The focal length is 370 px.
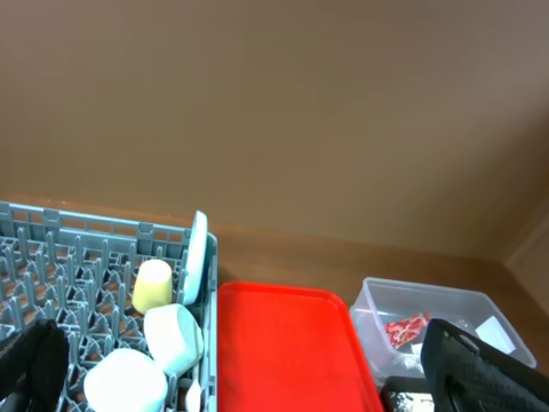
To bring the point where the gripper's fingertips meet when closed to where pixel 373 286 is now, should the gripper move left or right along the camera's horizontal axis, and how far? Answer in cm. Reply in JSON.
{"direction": "right", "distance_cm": 21.4}

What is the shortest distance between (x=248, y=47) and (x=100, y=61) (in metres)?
0.30

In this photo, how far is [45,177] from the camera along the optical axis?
0.84m

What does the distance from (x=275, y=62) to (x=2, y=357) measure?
0.76 meters

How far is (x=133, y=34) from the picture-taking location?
688 millimetres

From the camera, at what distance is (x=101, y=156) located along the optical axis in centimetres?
82.6

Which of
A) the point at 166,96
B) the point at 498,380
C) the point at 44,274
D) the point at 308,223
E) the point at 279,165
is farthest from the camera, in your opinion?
the point at 308,223

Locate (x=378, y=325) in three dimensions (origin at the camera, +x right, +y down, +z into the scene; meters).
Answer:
(0.192, 0.224, 0.710)

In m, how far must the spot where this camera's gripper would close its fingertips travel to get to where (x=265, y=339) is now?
0.67

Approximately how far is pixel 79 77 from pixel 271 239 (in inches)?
22.79

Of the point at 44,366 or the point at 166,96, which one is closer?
the point at 44,366

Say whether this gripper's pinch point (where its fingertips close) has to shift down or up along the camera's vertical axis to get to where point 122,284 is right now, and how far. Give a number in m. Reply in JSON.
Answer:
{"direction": "down", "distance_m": 0.104}

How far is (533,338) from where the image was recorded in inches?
37.37

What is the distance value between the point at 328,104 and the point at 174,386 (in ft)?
2.04

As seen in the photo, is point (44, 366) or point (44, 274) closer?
point (44, 366)

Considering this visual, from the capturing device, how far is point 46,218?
716 mm

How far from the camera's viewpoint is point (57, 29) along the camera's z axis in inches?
26.17

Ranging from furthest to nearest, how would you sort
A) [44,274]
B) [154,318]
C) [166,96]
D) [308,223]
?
[308,223] → [166,96] → [44,274] → [154,318]

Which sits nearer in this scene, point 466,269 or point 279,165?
point 279,165

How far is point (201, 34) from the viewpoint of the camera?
0.70 m

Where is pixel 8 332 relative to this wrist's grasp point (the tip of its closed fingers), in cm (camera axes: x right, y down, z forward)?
(-43.0, 17.5, 47.8)

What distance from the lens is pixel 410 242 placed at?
1091mm

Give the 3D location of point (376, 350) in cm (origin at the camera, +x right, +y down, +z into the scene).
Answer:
(19.2, 27.4, 71.6)

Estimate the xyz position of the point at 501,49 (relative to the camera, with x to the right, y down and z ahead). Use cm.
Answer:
(46.3, -32.0, 79.3)

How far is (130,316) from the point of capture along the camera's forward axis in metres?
0.68

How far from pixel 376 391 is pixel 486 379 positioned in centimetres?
69.8

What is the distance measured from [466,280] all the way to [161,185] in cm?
86.0
